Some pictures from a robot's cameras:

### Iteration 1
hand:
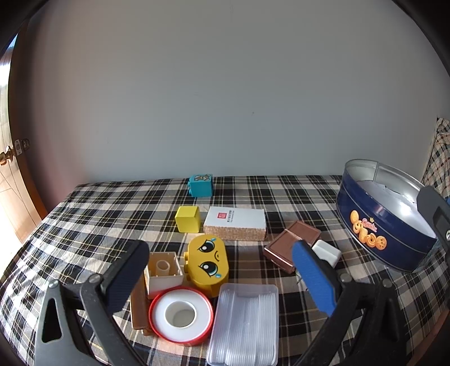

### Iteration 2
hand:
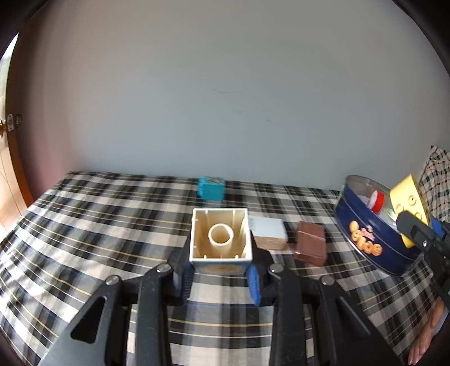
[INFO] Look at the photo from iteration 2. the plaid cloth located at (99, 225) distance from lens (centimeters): 20.7
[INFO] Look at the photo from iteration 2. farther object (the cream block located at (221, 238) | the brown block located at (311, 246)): brown block
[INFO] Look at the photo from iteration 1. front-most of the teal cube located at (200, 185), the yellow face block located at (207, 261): yellow face block
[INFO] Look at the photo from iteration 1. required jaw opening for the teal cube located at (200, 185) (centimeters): 4.4
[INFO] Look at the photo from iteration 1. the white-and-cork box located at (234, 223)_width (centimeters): 4.3
